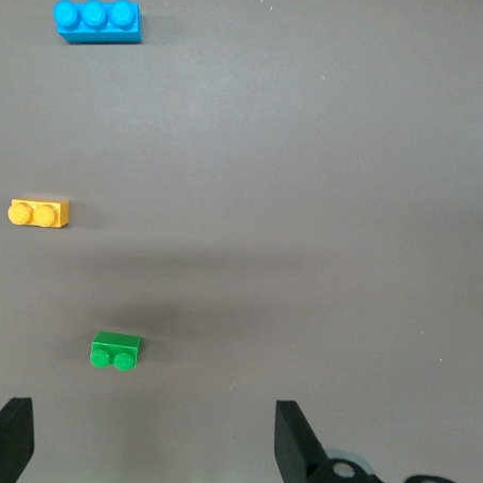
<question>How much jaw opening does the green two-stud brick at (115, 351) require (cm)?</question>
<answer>4.4 cm</answer>
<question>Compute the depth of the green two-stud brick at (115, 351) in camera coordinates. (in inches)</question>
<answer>21.4 in</answer>
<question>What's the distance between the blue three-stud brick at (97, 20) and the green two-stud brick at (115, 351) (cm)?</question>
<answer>39.8 cm</answer>
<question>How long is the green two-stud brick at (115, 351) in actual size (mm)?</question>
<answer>63 mm</answer>
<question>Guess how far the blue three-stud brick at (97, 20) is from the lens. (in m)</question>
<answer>0.450 m</answer>
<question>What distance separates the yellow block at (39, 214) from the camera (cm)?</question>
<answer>50.9 cm</answer>
